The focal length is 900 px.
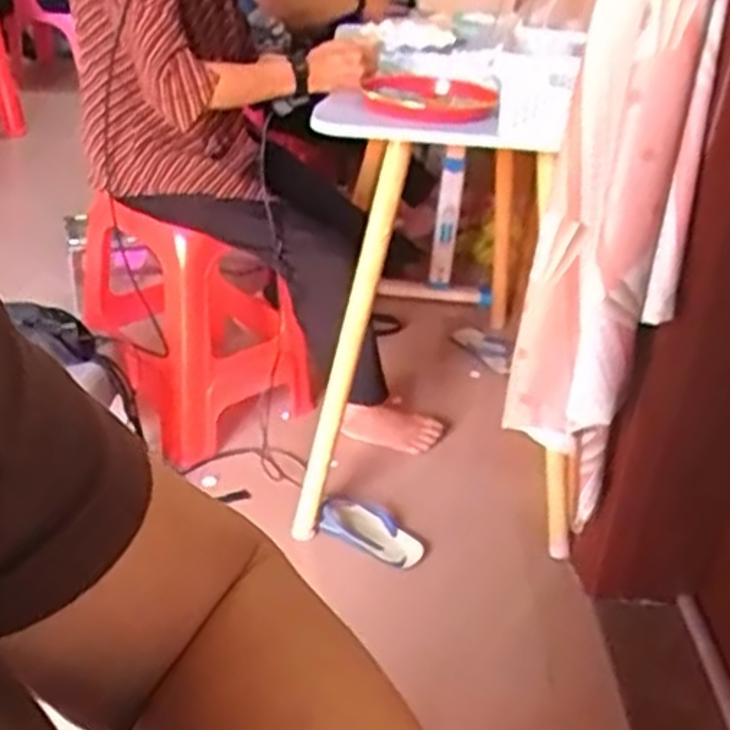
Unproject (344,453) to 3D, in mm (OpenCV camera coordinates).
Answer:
(-48, 206, 2082)

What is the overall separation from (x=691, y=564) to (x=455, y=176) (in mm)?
1148

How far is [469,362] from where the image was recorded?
2.253 meters

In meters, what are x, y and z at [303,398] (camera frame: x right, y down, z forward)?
(-0.130, 0.072, 1.902)

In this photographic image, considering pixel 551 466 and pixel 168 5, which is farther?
pixel 551 466

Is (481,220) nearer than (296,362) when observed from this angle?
No

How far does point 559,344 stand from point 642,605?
1.835 feet

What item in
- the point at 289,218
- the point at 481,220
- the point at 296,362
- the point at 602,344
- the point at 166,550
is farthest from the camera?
the point at 481,220

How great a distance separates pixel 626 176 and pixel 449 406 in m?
1.023

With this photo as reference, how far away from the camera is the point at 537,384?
4.515 ft

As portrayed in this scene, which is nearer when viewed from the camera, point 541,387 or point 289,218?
point 541,387

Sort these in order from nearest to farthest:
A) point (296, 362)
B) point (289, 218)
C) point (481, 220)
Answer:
point (289, 218) < point (296, 362) < point (481, 220)

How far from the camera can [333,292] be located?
1.532m

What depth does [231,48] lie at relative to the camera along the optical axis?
154.3 centimetres

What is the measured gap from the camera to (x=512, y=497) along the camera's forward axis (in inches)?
69.44

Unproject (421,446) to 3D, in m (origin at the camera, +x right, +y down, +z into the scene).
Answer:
(0.123, 0.176, 1.940)

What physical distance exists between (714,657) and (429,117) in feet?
3.258

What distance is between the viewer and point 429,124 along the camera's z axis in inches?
52.38

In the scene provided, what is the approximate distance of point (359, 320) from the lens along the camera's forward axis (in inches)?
58.78

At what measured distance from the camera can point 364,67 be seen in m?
1.445

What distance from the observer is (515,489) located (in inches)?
69.39

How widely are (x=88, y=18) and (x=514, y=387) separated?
883 mm

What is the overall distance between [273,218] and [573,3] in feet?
2.434
